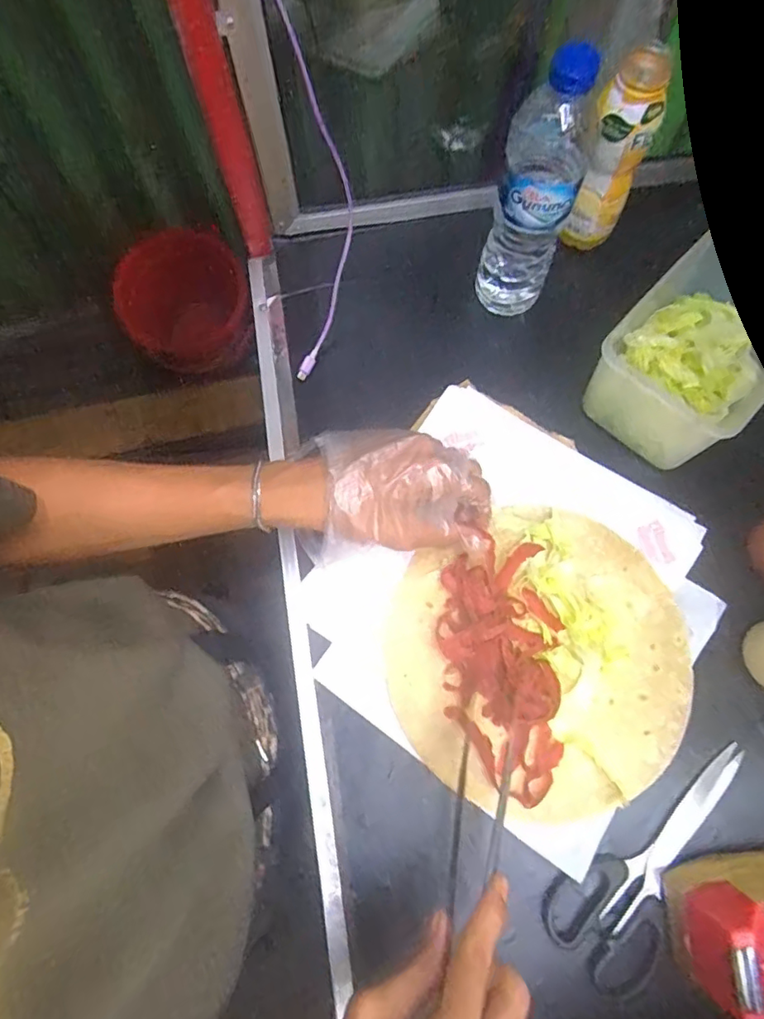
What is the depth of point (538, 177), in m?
0.45
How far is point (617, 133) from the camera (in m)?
0.50
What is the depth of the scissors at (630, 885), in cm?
41.0
